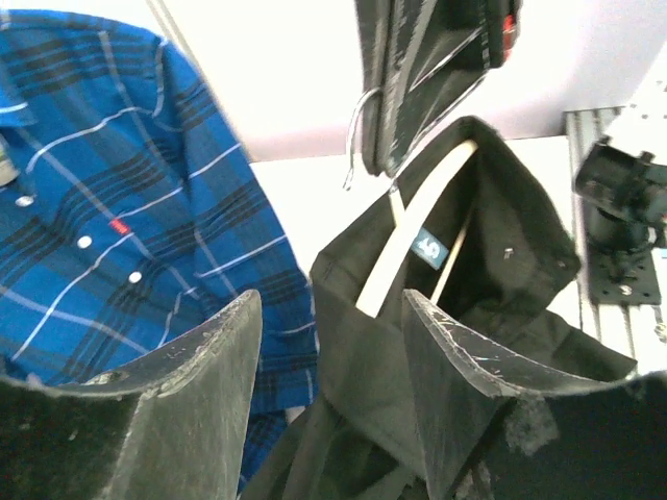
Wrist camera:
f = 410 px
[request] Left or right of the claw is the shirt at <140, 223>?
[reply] To line up with the shirt at <140, 223>, the gripper must shift left.
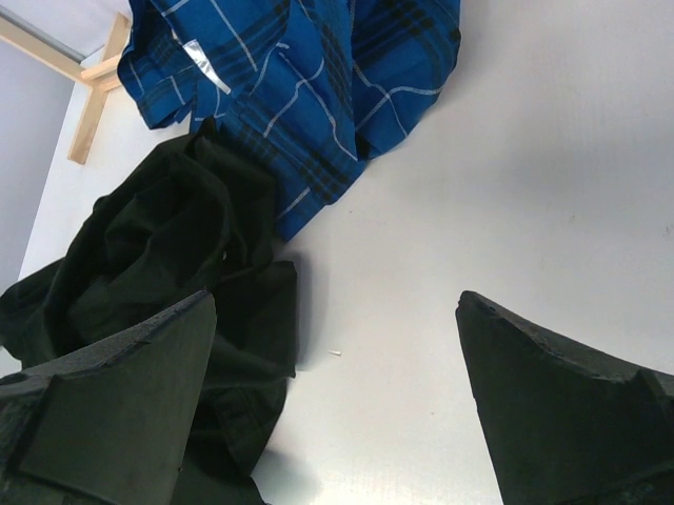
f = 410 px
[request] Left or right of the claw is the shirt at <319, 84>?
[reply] To line up with the shirt at <319, 84>, the gripper must shift left.
